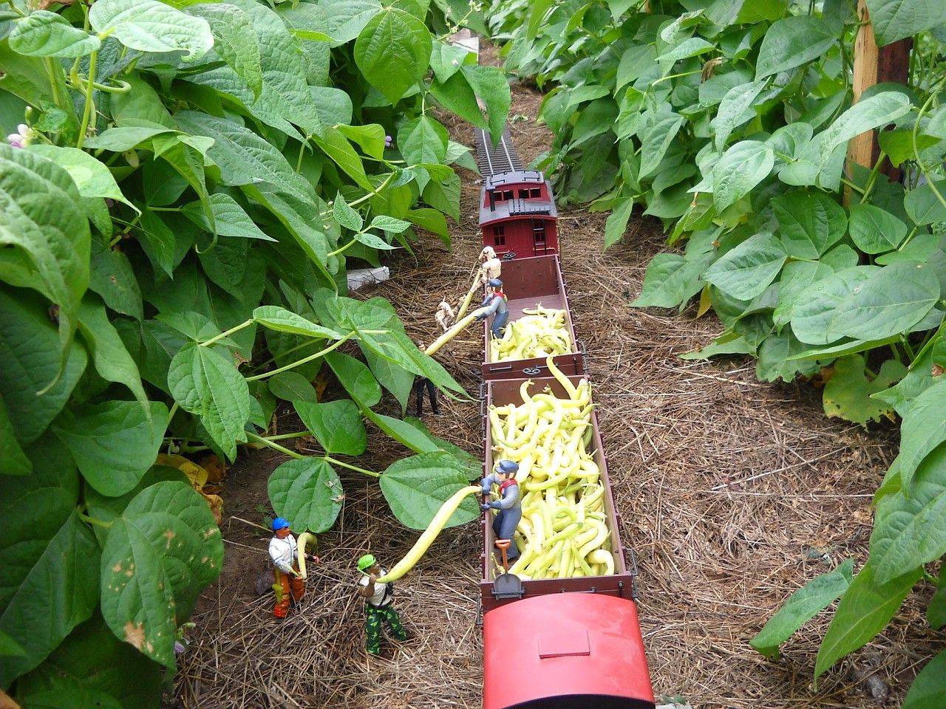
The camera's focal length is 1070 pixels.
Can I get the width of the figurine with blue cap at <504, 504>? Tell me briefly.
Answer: Maybe 3.5 cm.
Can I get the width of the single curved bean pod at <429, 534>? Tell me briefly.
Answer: Maybe 1.1 cm.
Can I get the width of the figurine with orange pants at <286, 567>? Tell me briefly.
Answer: Maybe 3.7 cm.
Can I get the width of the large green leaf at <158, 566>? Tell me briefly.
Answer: Maybe 7.2 cm.
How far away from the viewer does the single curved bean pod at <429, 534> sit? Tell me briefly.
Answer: The single curved bean pod at <429, 534> sits about 86.6 cm away.
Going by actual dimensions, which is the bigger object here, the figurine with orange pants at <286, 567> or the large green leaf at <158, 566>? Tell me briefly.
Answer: The large green leaf, by longest dimension.
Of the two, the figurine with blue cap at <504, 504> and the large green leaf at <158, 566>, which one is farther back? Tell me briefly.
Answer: My answer is the figurine with blue cap.
